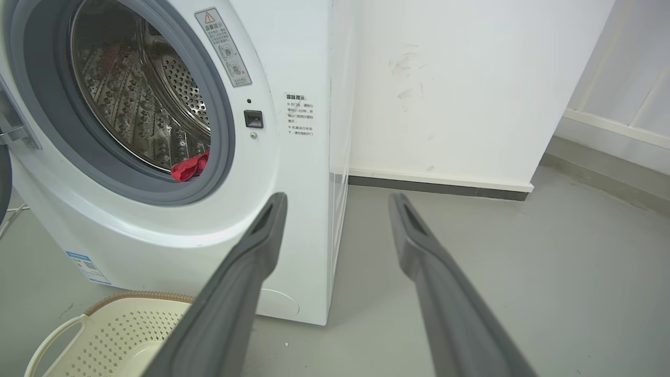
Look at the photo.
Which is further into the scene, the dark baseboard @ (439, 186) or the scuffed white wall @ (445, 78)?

The dark baseboard

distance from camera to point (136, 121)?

62.9 centimeters

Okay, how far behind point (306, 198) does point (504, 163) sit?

54.0 centimeters

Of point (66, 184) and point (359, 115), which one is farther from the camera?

Point (359, 115)

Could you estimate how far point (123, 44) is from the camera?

59.6 centimeters

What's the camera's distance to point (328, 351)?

54.0 centimeters

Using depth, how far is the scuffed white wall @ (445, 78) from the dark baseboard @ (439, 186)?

39.5 centimeters

